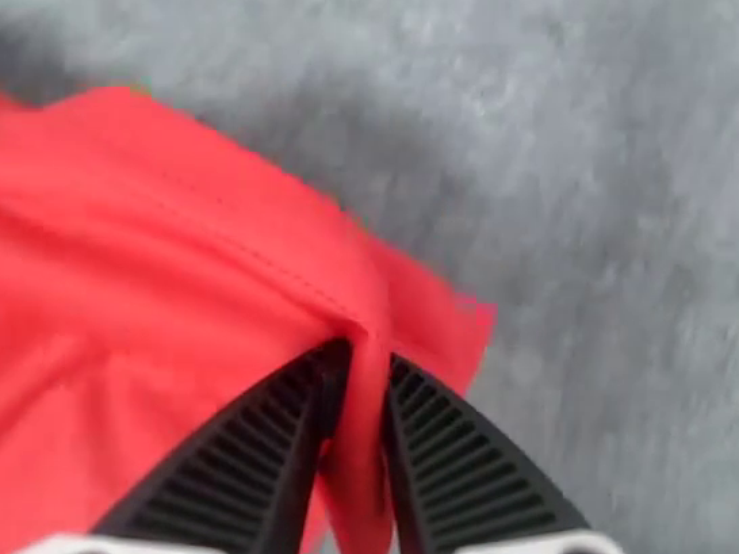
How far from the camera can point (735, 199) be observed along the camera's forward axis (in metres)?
0.20

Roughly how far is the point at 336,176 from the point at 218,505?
11.2 cm

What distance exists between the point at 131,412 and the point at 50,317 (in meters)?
0.03

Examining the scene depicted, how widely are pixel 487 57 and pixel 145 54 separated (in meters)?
0.10

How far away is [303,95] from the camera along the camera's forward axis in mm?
177

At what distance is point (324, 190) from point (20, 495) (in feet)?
0.38

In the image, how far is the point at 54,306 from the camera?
0.16 m

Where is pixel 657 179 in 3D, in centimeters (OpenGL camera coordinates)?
(9.3, 3.2, -19.3)

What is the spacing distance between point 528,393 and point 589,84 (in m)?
0.10

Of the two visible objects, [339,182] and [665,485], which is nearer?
[339,182]

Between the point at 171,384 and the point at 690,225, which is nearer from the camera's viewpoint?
the point at 171,384

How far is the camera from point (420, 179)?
0.603 feet

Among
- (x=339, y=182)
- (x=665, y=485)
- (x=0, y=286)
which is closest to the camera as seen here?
(x=0, y=286)

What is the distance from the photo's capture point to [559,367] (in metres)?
0.20

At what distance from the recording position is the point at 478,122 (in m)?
0.18

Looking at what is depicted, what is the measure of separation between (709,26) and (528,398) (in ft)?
0.44

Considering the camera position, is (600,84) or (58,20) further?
(600,84)

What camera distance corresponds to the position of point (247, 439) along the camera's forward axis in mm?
102

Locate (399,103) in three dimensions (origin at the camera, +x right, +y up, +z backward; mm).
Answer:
(9, 52, -181)

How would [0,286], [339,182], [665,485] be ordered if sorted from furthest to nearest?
1. [665,485]
2. [339,182]
3. [0,286]

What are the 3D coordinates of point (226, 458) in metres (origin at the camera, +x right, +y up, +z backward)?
(-0.021, -0.027, -0.094)

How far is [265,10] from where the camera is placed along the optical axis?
174 mm

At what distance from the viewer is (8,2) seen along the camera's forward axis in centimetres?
16.5
